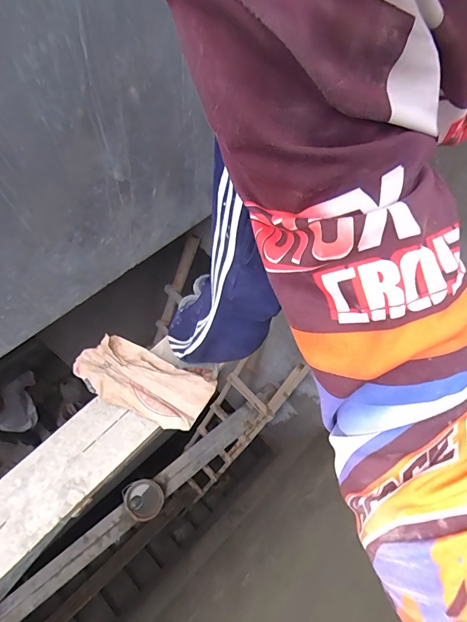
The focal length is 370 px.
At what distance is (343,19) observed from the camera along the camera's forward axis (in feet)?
0.404

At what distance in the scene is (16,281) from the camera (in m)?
0.988

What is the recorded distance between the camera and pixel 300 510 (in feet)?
5.110

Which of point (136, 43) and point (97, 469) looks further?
point (97, 469)

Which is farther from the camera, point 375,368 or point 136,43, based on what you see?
point 136,43

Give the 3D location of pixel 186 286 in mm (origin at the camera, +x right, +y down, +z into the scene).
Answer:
(-347, -184, 2739)

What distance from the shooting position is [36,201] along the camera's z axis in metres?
0.867

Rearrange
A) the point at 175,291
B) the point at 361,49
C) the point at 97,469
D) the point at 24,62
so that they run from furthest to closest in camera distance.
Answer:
the point at 175,291 → the point at 97,469 → the point at 24,62 → the point at 361,49

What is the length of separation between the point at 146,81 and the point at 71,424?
0.937 m

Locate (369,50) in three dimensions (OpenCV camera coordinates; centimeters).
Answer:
(4.8, -9.1, 13.0)

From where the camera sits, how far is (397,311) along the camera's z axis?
0.156 m

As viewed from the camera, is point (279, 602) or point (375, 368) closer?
point (375, 368)

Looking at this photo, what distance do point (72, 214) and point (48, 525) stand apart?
815mm

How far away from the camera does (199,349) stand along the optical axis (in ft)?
2.648

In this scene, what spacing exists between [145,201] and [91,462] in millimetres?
783

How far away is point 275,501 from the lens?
6.650 feet

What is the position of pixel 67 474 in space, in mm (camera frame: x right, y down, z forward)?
(-458, 451, 1024)

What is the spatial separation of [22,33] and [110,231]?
54.7 cm

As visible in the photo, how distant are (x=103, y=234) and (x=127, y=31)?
521 mm

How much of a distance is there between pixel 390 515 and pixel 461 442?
4.7 cm

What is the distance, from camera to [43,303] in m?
1.143

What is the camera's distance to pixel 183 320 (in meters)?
1.133

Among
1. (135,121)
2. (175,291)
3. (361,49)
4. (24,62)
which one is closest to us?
(361,49)
